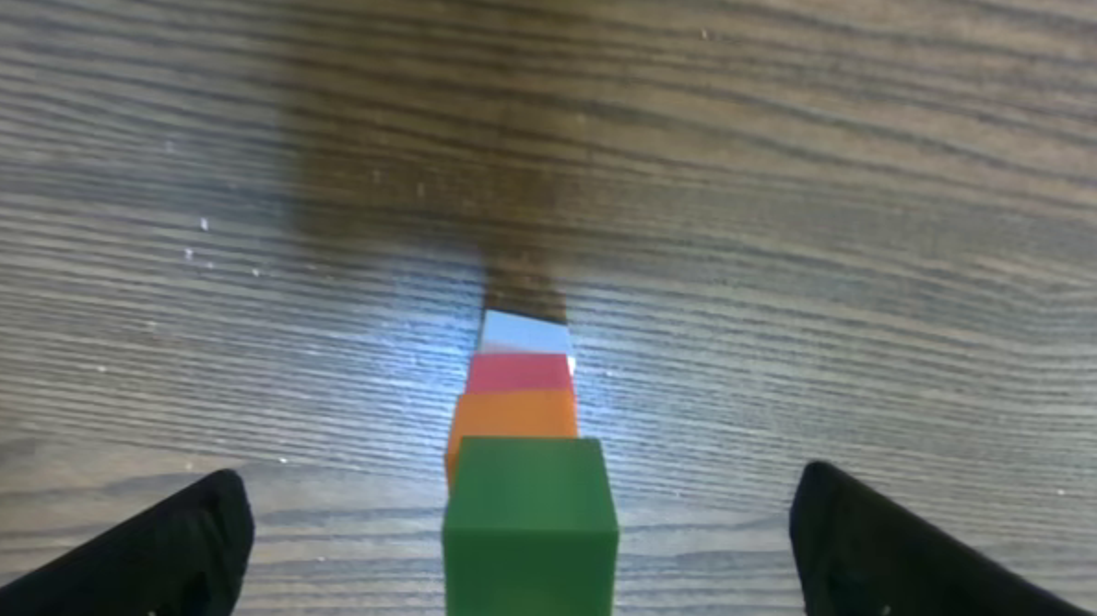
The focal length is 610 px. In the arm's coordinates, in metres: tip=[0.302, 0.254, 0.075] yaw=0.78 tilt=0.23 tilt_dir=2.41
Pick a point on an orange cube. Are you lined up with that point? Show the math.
Orange cube: pixel (533, 414)
Spot straight below the gripper: (506, 505)
Gap right in the image ~ 0.005 m
Gap up in the image ~ 0.004 m
Image right, in the arm's axes = (cos(yaw), sin(yaw)) = (cos(0.78), sin(0.78)) = (0.711, 0.703)
Image up, in the arm's axes = (-sin(yaw), cos(yaw)) = (-0.703, 0.711)
Move = gap right * image right + gap up * image up = 0.005 * (0.711, 0.703) + 0.004 * (-0.703, 0.711) = (0.001, 0.006) m
New position = tip + move = (0.302, 0.254) + (0.001, 0.006) = (0.303, 0.260) m
Distance to move = sqrt(0.001**2 + 0.006**2) = 0.006 m
Lined up (within 0.02 m)? 0.006 < 0.02, so yes
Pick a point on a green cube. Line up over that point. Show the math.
Green cube: pixel (530, 528)
Spot straight below the gripper: (506, 505)
Gap right in the image ~ 0.004 m
Gap up in the image ~ 0.002 m
Image right, in the arm's axes = (cos(yaw), sin(yaw)) = (cos(0.78), sin(0.78)) = (0.711, 0.703)
Image up, in the arm's axes = (-sin(yaw), cos(yaw)) = (-0.703, 0.711)
Move = gap right * image right + gap up * image up = 0.004 * (0.711, 0.703) + 0.002 * (-0.703, 0.711) = (0.001, 0.004) m
New position = tip + move = (0.302, 0.254) + (0.001, 0.004) = (0.303, 0.258) m
Distance to move = sqrt(0.001**2 + 0.004**2) = 0.004 m
Lined up before the move (within 0.02 m)? 0.004 < 0.02, so yes
